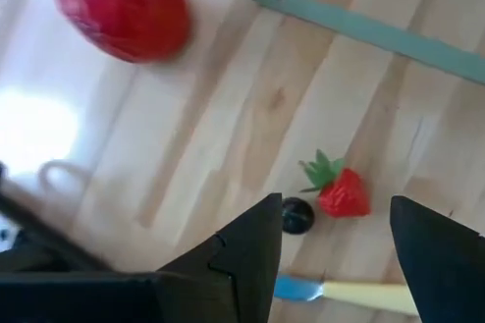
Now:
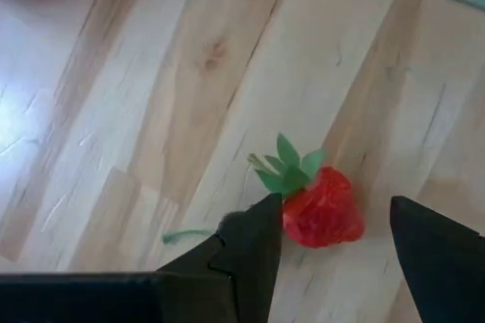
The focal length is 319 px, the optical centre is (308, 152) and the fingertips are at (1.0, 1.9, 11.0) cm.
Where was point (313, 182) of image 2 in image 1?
[338, 177]
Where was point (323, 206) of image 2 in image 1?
[344, 192]
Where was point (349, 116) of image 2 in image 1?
[361, 137]
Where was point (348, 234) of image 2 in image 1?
[360, 211]
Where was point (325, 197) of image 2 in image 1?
[345, 187]
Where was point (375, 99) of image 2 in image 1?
[377, 126]
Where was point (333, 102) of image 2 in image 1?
[351, 128]
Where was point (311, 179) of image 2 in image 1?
[337, 175]
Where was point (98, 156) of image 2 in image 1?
[203, 162]
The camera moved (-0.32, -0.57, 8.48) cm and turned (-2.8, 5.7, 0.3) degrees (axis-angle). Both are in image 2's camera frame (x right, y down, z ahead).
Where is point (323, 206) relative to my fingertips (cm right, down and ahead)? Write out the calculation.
In image 1: (344, 192)
Lens distortion: small
With the camera's turn undone = (344, 192) rotated by (2.8, -5.7, -0.3) degrees = (312, 176)
Disparity in y = 176 - 206 = -30 px
Pixels from centre = 176 - 152 = 24 px
Depth = (focal length * move down - pixels from centre * move ahead) / disparity = (319 * (-0.57) - 24 * 8.48) / (-30) = (-181.83 - 203.52) / (-30) = -385.35 / (-30) = 12.8 cm
Right of the camera = (x - centre x) * depth / focal length = (323 - 308) * 12.8 / 319 = 0.6 cm
Down from the camera = (y - centre y) * depth / focal length = (206 - 152) * 12.8 / 319 = 2.2 cm
From the fingertips = (right, down, depth) - fingertips = (0.6, 2.2, 12.8) - (1.0, 1.9, 11.0) = (-0.4, 0.3, 1.8) cm
Would the fingertips close on that exact spot? no
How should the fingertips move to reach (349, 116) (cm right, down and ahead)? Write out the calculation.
In image 1: (361, 137)
Lens distortion: small
With the camera's turn undone = (361, 137) rotated by (2.8, -5.7, -0.3) degrees = (329, 121)
Disparity in x = 329 - 349 = -20 px
Pixels from centre = 329 - 308 = 21 px
Depth = (focal length * move right - pixels from centre * move ahead) / disparity = (319 * (-0.32) - 21 * 8.48) / (-20) = (-102.08 - 178.08) / (-20) = -280.16 / (-20) = 14.0 cm
Right of the camera = (x - centre x) * depth / focal length = (349 - 308) * 14.0 / 319 = 1.8 cm
Down from the camera = (y - centre y) * depth / focal length = (116 - 152) * 14.0 / 319 = -1.6 cm
From the fingertips = (right, down, depth) - fingertips = (1.8, -1.6, 14.0) - (1.0, 1.9, 11.0) = (0.8, -3.5, 3.0) cm
Would the fingertips close on that exact spot? no
